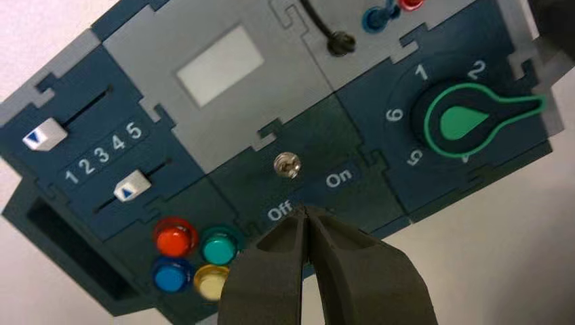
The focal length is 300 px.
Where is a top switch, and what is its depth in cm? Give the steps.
Position in the image: (287, 165)
Edge pixels: (274, 161), (300, 168)
Size in the image = sqrt((300 - 274)^2 + (168 - 161)^2) = 27 px
Physical size ≈ 1.8 cm
Distance = focal length * physical size / size in the image = 300 * 1.8 / 27 = 20.0 cm
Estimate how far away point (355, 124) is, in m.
0.186
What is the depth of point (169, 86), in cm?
18.1
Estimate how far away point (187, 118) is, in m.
0.188
